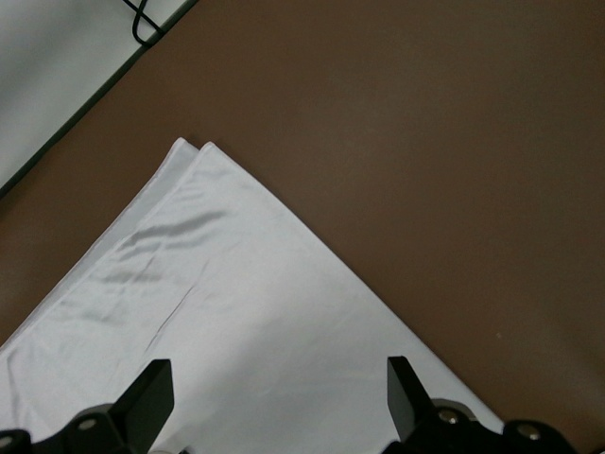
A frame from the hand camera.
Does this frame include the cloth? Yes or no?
yes
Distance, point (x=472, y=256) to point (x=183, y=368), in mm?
The Euclidean distance from point (x=472, y=256) to point (x=183, y=368) measures 489 mm.
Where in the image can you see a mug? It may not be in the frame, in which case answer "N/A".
N/A
